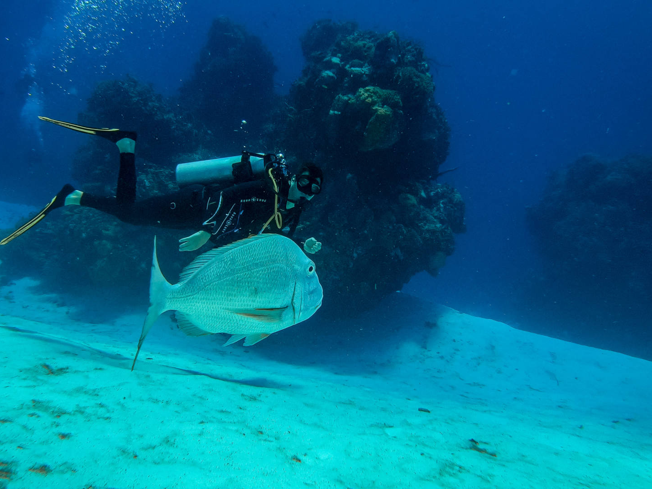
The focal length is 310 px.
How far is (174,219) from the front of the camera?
375cm

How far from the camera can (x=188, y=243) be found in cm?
316

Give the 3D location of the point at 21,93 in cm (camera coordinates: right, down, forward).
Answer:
(-2899, -1429, 2650)

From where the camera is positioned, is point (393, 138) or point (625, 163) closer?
point (393, 138)

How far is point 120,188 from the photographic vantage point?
3.72 m

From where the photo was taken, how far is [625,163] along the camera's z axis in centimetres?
2097

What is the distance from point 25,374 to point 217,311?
1.53 meters

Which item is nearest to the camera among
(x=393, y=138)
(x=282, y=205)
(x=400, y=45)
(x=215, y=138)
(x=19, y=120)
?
(x=282, y=205)

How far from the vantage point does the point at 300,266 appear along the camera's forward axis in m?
1.94

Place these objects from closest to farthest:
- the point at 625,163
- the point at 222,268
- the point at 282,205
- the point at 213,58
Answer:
the point at 222,268 < the point at 282,205 < the point at 213,58 < the point at 625,163

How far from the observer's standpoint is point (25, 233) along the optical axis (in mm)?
11784

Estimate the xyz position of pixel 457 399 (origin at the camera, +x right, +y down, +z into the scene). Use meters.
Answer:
(2.17, 2.62, 5.57)

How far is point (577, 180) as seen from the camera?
22.2 metres

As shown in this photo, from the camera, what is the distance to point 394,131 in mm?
7473

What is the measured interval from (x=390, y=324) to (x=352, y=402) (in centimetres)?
629

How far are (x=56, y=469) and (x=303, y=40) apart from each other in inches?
796

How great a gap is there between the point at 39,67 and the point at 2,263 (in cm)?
3047

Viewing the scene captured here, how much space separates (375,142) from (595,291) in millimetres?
19429

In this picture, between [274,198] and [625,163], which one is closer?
[274,198]

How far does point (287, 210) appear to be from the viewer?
3.46 meters

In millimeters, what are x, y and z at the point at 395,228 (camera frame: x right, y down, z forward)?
(1718, -417, 8350)

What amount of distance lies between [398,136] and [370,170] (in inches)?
45.4
